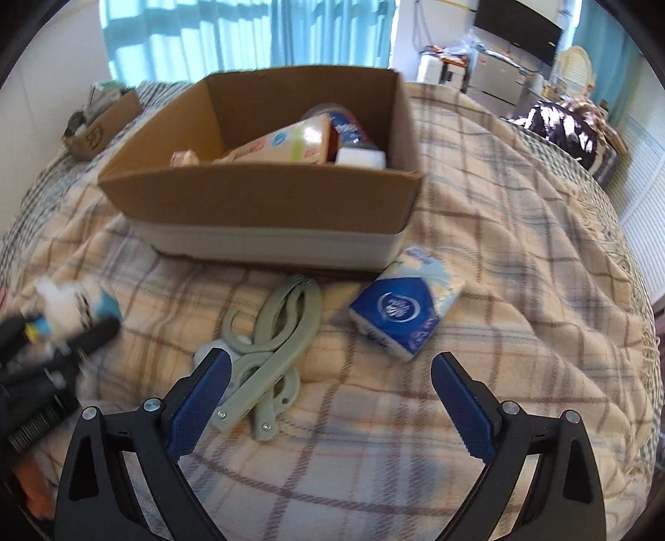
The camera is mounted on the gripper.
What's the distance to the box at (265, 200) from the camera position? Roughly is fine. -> About 124 mm from the camera.
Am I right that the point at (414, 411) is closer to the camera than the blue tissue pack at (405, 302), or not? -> Yes
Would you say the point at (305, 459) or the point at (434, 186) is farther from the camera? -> The point at (434, 186).
